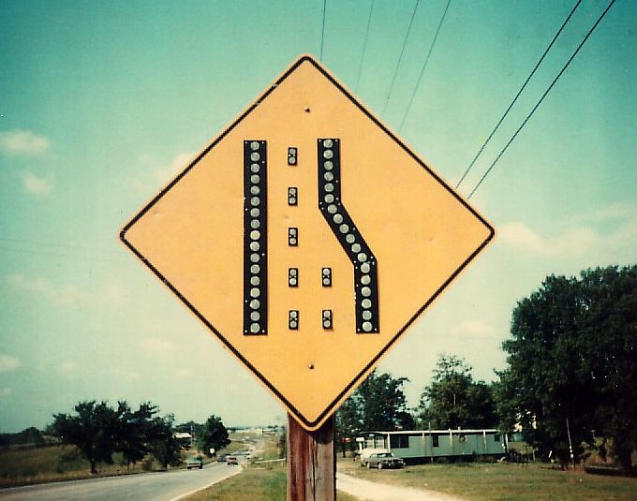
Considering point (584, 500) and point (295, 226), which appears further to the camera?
point (584, 500)

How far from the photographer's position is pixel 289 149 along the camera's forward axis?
2.44 meters

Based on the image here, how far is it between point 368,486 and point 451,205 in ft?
100

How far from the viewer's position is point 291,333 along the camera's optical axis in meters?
2.17

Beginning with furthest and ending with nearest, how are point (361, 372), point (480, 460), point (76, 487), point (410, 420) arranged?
point (410, 420) → point (480, 460) → point (76, 487) → point (361, 372)

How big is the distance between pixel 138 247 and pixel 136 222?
0.10m

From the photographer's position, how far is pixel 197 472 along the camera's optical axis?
53.0 m

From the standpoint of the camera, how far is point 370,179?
241 cm

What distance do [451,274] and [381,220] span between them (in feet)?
1.12

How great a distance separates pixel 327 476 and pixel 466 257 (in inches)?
38.8

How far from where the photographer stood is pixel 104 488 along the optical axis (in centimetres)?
3434

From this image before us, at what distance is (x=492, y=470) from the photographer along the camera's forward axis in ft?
138

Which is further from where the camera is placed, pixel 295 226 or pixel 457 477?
pixel 457 477

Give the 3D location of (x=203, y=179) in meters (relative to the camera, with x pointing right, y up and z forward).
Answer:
(-0.47, 0.29, 2.40)

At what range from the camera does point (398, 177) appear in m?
2.44

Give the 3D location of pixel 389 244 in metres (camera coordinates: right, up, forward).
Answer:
(0.27, 0.02, 2.30)

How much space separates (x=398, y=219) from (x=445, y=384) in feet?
189

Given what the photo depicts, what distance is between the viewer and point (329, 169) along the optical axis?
2402 mm

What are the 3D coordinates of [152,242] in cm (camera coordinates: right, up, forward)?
(-65, 3, 232)

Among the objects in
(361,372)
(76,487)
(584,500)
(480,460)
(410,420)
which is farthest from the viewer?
(410,420)

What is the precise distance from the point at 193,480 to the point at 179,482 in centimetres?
164

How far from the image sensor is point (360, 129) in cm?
251

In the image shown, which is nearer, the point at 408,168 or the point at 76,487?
the point at 408,168
